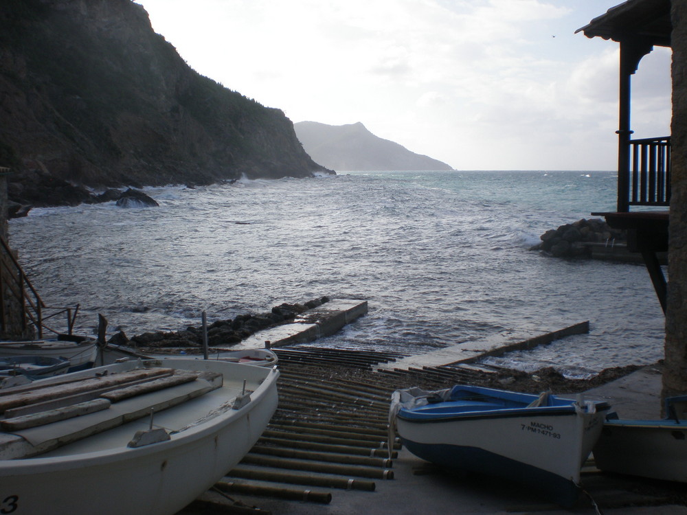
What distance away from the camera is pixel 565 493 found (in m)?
4.56

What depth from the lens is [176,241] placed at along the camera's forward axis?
31969 millimetres

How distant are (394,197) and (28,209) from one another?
135 ft

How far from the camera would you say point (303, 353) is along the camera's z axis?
11.2 metres

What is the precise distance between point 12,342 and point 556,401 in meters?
7.10

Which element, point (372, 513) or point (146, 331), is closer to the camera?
point (372, 513)

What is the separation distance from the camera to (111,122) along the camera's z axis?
198ft

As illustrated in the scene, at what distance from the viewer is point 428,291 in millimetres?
20266

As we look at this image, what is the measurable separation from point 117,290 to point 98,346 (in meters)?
11.7

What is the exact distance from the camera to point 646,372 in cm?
1066

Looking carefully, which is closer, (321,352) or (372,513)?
(372,513)

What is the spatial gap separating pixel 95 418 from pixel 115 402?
0.99 feet

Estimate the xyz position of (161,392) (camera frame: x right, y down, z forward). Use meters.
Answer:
(-1.35, 1.00, 4.46)

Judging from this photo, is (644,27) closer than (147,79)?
Yes

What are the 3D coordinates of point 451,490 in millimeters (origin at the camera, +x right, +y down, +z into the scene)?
(920, 1996, 5145)

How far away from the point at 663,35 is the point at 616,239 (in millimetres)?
23396

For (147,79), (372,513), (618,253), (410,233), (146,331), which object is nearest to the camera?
(372,513)

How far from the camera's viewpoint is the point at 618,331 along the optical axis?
1497 cm

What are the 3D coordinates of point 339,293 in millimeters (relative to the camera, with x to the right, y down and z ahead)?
(-127, 1211, 20188)

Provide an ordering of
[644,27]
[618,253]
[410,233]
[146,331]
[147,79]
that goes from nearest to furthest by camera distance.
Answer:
[644,27] < [146,331] < [618,253] < [410,233] < [147,79]

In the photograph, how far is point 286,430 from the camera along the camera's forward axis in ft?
20.6

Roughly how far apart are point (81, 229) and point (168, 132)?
39794 mm

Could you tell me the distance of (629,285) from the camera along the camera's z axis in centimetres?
2133
